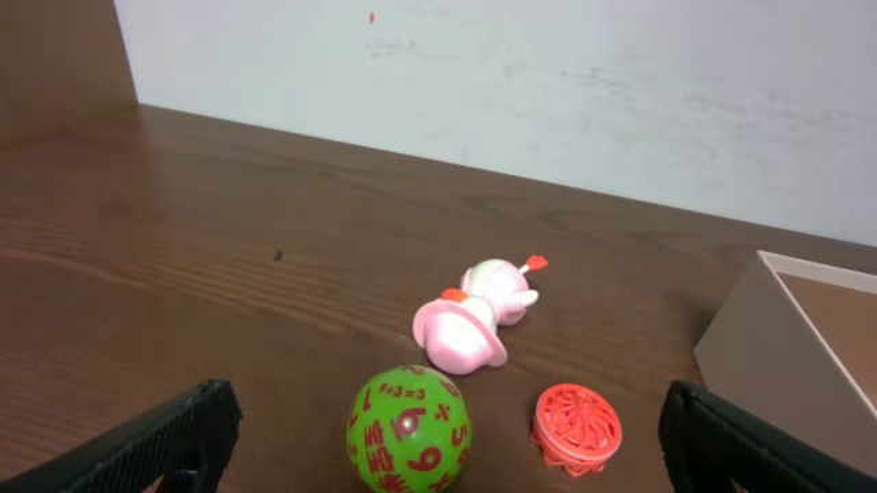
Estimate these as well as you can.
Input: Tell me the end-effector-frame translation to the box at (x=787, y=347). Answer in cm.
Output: Right by 20.2 centimetres, down by 9.3 centimetres and forward by 13.5 centimetres.
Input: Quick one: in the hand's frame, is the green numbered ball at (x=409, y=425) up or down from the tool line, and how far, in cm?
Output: Down by 9.4 centimetres.
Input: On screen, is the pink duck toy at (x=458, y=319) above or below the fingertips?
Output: Above.
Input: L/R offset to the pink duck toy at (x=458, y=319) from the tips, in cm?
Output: Right by 1.1 centimetres.
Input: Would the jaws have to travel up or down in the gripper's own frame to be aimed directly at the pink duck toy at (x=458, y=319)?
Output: Down.
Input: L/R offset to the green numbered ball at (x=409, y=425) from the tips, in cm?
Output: Left by 1.5 centimetres.
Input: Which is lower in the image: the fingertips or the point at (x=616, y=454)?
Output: The point at (x=616, y=454).
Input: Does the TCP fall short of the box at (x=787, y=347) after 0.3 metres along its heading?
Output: No.
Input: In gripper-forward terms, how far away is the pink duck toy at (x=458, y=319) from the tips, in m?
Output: Around 0.173 metres.
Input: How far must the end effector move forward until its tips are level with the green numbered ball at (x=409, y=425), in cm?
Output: Around 7.9 centimetres.
